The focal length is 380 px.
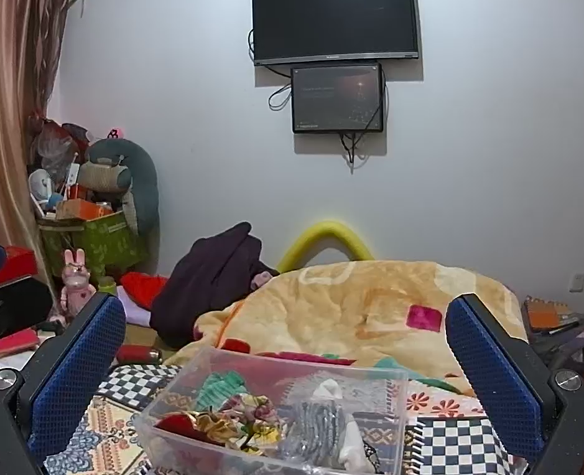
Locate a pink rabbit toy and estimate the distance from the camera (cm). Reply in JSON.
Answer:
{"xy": [77, 284], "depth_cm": 113.3}

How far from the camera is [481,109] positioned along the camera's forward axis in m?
1.451

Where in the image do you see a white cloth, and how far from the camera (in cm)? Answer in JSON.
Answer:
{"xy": [351, 442], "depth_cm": 30.9}

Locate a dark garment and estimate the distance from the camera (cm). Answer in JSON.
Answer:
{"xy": [211, 277], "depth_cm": 108.3}

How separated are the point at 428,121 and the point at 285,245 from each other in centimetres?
87.9

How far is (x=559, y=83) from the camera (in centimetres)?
131.1

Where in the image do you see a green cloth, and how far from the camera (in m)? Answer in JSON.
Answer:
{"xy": [223, 386], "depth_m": 0.405}

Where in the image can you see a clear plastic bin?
[394, 408]

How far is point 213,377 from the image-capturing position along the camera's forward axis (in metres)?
0.417

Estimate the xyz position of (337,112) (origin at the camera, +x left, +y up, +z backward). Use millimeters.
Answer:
(-193, 521, -1550)

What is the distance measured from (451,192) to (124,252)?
61.99 inches

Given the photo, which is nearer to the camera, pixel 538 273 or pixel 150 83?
pixel 538 273

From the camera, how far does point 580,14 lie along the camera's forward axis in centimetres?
117.3

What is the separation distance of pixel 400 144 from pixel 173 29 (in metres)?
1.273

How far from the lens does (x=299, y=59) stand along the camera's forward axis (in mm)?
1524

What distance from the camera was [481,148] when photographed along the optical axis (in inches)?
59.06

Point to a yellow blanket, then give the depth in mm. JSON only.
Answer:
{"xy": [357, 315], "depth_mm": 916}

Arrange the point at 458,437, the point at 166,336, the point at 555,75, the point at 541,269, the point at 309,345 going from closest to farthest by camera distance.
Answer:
the point at 458,437, the point at 309,345, the point at 166,336, the point at 555,75, the point at 541,269

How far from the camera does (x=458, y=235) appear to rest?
1.631 meters

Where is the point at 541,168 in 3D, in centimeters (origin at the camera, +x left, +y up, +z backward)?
(-112.2, 27.5, -144.4)

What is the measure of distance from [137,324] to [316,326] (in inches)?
25.40

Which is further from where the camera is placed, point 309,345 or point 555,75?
point 555,75

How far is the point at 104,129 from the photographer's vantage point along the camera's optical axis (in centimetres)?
195.0
